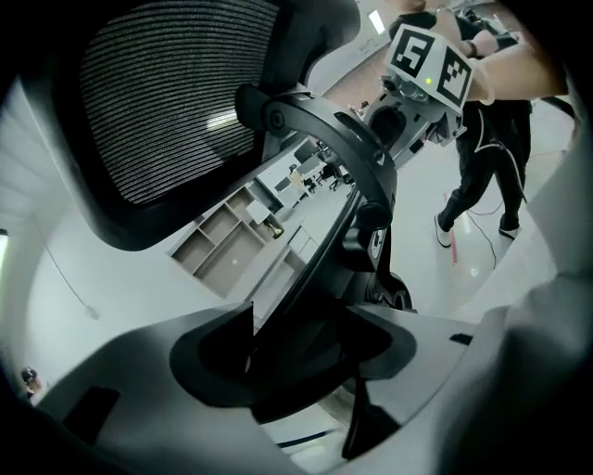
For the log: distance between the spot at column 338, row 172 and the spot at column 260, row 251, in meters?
1.83 metres
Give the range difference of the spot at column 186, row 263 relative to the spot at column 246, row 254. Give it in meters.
-0.34 metres
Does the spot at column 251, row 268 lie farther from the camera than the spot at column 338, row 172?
No
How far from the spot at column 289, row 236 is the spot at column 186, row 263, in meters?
0.88 metres
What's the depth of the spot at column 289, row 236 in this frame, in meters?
1.15 metres
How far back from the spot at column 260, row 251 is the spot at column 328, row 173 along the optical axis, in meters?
2.01 metres
